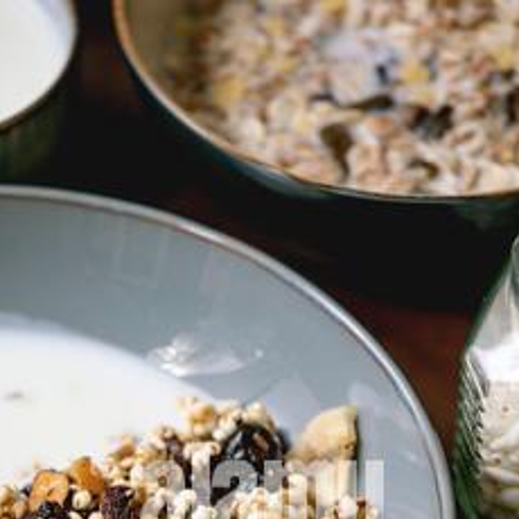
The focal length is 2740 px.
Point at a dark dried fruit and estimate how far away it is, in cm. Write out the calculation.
Location: (251, 461)
Edge pixels: (213, 497), (278, 436)
Apparent span = sqrt((278 - 213)^2 + (497 - 436)^2) = 89 px
Physical span ≈ 2.1 cm
Depth = focal length * physical span / apparent span = 2740 * 2.1 / 89 = 64.7 cm
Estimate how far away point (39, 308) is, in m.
0.69
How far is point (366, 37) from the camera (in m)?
0.76
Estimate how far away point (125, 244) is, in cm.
68.7
